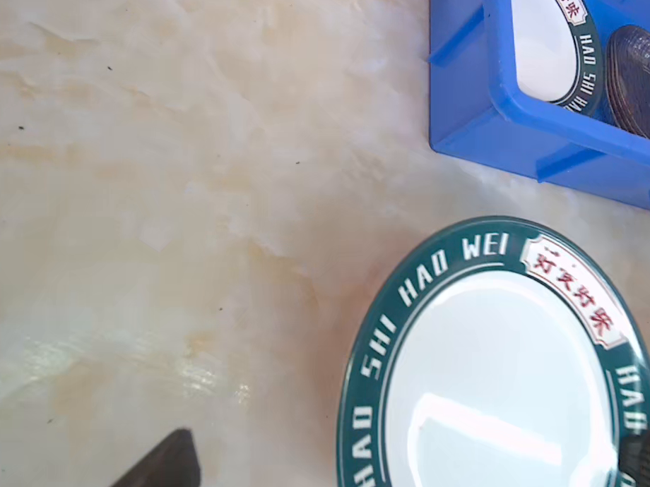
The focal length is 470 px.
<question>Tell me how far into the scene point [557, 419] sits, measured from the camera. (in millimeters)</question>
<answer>243 millimeters from the camera.</answer>
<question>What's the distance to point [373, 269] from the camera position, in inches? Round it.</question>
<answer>Its depth is about 11 inches.</answer>
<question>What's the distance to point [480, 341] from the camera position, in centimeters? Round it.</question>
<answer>About 24 centimeters from the camera.</answer>
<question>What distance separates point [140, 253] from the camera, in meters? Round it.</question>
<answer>The camera is 0.25 meters from point [140, 253].</answer>
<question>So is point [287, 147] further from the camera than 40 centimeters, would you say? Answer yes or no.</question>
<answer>no</answer>
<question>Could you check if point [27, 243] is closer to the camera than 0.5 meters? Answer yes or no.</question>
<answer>yes</answer>
